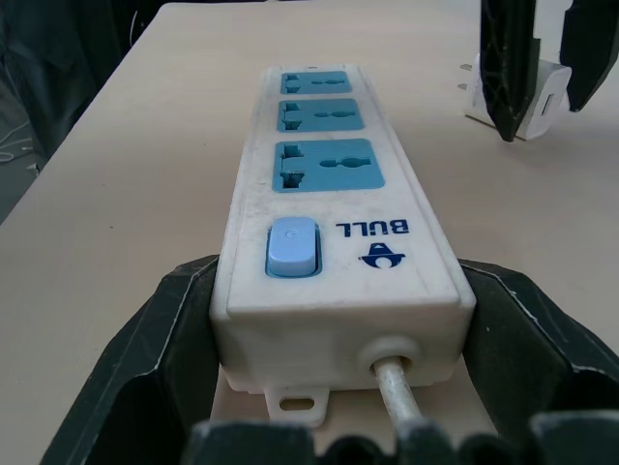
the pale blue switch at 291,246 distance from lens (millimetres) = 83
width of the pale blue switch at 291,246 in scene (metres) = 0.01
